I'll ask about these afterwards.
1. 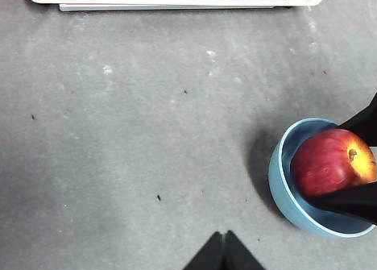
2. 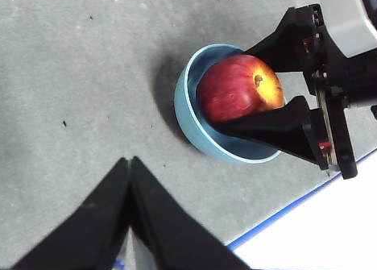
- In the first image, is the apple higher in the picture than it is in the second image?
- no
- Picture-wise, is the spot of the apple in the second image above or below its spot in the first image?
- above
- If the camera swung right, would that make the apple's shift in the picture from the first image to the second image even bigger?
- yes
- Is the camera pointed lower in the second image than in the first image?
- yes
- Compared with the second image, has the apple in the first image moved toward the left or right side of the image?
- right
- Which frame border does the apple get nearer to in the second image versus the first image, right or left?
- left
